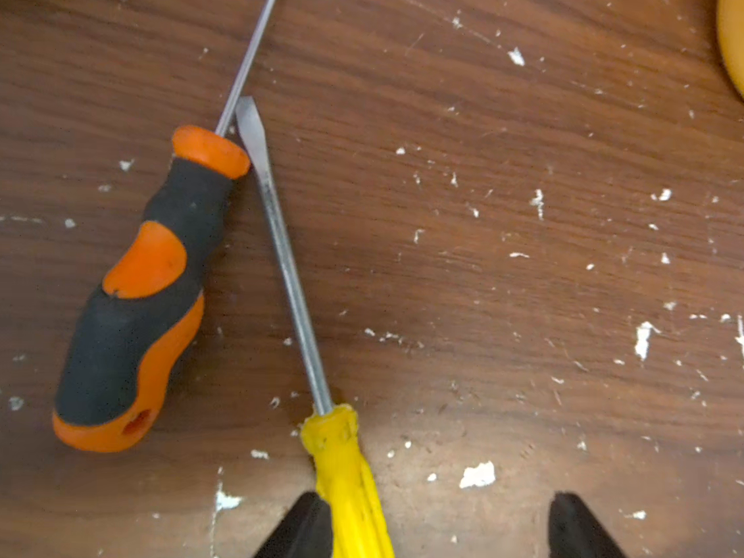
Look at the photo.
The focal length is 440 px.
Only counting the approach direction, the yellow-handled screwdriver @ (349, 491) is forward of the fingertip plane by 2.2 centimetres.
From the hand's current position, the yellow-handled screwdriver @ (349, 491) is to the left.
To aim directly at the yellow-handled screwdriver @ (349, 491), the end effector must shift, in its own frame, down.
